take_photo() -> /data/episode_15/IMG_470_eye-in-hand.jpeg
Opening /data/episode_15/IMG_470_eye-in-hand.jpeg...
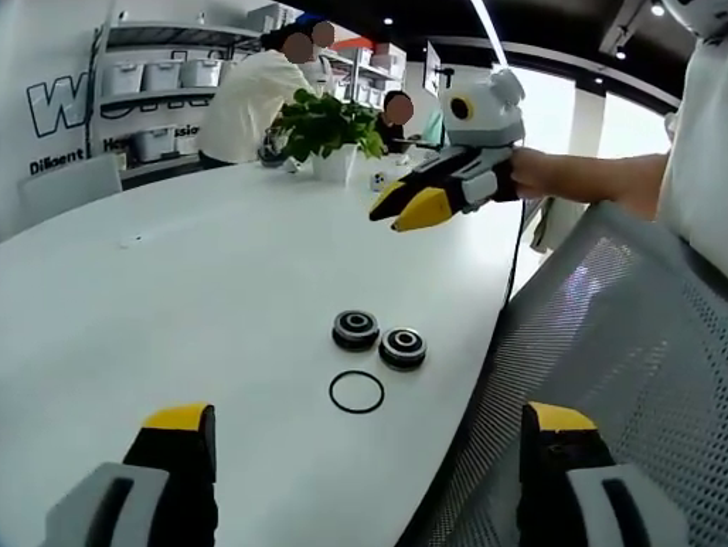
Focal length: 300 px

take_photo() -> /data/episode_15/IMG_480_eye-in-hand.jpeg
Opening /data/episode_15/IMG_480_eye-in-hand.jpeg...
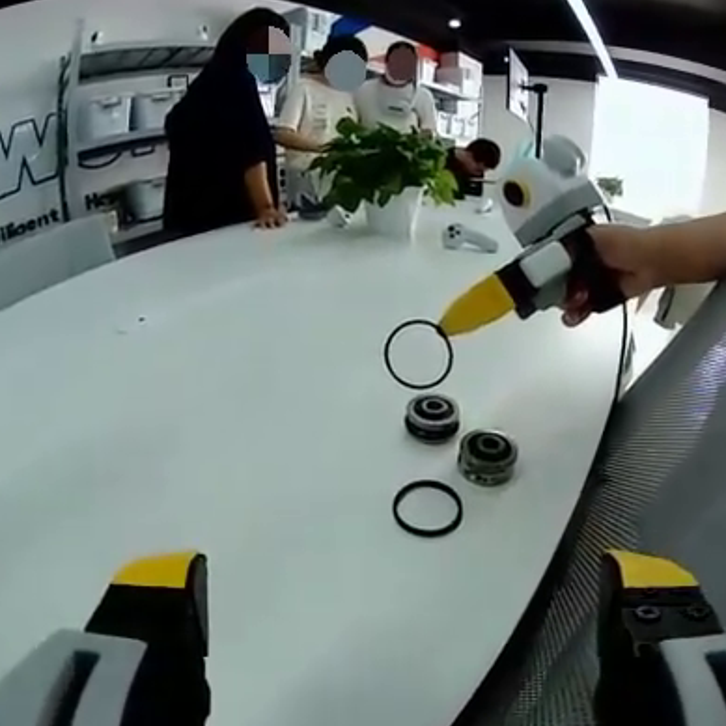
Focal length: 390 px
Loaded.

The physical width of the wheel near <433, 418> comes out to 41 mm.
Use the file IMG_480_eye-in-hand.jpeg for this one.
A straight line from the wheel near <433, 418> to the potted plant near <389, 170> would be 722 mm long.
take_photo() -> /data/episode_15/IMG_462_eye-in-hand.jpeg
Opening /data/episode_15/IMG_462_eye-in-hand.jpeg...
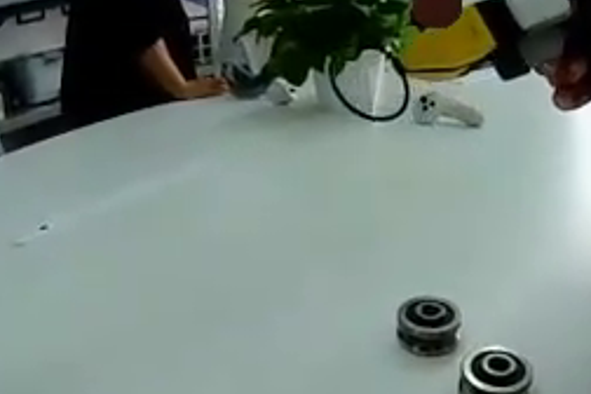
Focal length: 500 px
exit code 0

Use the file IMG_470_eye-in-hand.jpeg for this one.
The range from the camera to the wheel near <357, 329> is 269 mm.
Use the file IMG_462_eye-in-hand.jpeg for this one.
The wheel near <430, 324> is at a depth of 306 mm.
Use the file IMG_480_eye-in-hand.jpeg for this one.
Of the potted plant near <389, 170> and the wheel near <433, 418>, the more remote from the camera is the potted plant.
